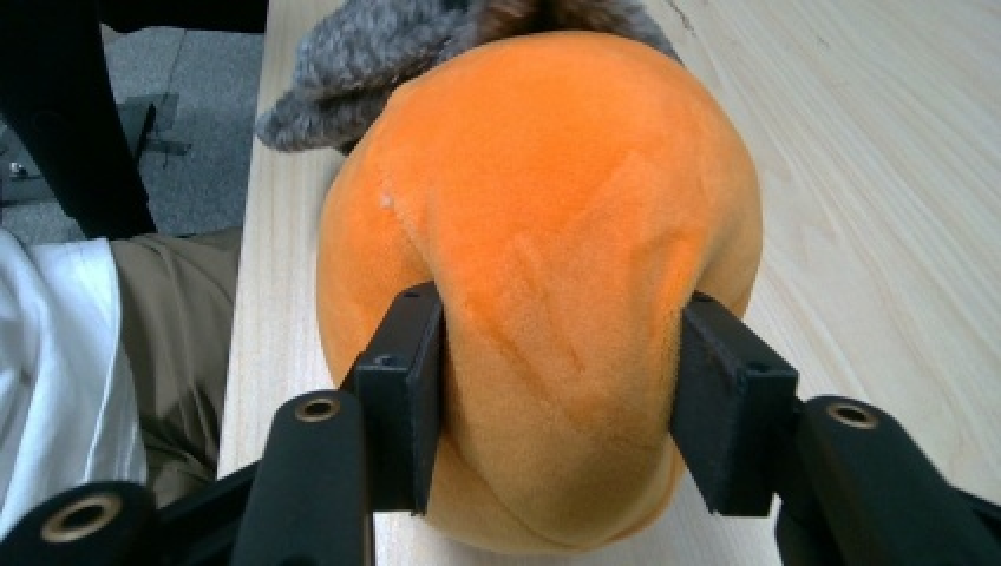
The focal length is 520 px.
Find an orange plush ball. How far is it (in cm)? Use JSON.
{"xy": [546, 182], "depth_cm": 8.5}
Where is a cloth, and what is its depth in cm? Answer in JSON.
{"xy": [72, 444], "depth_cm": 22.8}
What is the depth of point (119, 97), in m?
1.28
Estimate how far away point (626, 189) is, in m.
0.08
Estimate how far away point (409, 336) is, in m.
0.08
